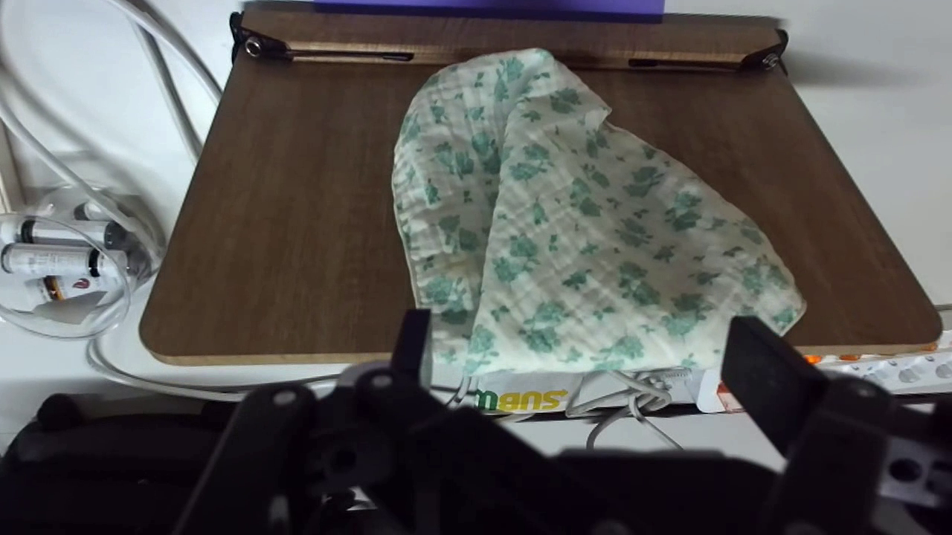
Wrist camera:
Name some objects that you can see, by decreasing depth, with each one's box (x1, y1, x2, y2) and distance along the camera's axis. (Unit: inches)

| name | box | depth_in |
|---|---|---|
| white cable | [565, 371, 683, 450] | 24.8 |
| white cable | [86, 339, 339, 402] | 21.3 |
| white cable | [133, 26, 202, 163] | 17.2 |
| white marker bottle | [0, 217, 129, 249] | 17.1 |
| clear plastic container | [0, 188, 158, 339] | 16.7 |
| white marker bottle | [0, 244, 129, 278] | 16.5 |
| white cable | [0, 96, 163, 267] | 16.3 |
| white cable | [103, 0, 222, 103] | 15.1 |
| white green floral cloth | [393, 50, 805, 374] | 10.5 |

